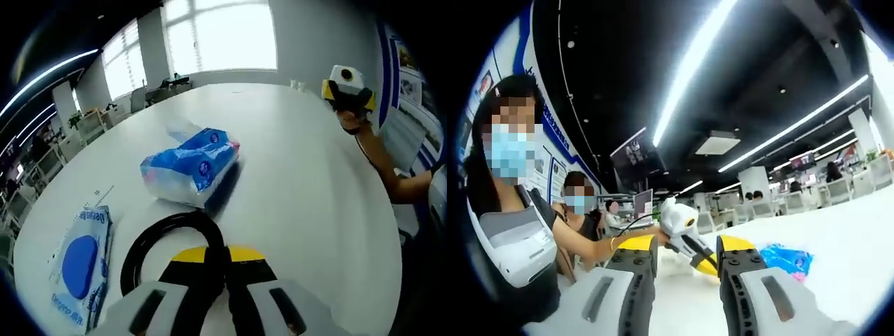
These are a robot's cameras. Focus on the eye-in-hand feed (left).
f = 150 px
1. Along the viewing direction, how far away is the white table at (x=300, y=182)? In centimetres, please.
21.2 centimetres
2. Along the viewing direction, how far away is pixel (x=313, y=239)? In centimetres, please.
14.1 centimetres
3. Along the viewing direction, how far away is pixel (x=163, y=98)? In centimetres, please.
184.6 centimetres
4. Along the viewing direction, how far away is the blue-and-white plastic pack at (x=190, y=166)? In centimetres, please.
17.0 centimetres
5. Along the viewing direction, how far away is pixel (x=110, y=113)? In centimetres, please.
206.2 centimetres
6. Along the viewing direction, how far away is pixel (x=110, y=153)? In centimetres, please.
39.5 centimetres
